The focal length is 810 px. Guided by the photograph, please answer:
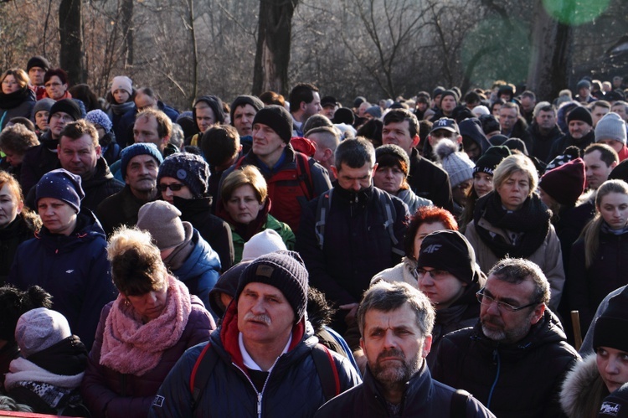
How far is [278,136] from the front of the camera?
6703 millimetres

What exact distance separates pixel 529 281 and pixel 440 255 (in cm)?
57

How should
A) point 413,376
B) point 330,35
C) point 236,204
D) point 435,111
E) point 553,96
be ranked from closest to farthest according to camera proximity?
point 413,376
point 236,204
point 435,111
point 553,96
point 330,35

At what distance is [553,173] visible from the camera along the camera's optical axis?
6.89 m

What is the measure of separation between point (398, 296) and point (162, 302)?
4.40 ft

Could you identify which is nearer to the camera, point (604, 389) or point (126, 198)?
point (604, 389)

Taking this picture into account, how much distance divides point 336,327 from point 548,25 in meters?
19.0

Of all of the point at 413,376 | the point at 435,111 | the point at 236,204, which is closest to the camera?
the point at 413,376

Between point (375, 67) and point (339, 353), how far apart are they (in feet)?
81.7

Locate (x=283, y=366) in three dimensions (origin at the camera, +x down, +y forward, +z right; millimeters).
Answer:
(651, 3342, -126)

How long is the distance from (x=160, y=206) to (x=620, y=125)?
647cm

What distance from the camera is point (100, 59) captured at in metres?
19.8

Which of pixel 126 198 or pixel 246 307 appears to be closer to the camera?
pixel 246 307

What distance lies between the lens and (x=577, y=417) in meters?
3.52

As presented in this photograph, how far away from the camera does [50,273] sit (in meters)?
5.05

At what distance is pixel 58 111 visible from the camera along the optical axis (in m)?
8.10

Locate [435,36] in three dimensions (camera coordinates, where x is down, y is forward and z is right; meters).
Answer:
(-6.85, 32.09, 4.84)

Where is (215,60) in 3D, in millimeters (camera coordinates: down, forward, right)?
(-5190, 28312, -3446)

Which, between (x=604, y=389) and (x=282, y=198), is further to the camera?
(x=282, y=198)

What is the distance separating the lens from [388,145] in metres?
6.70

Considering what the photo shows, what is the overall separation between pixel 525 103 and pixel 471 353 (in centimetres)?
1340

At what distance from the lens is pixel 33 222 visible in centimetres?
576

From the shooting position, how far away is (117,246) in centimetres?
402
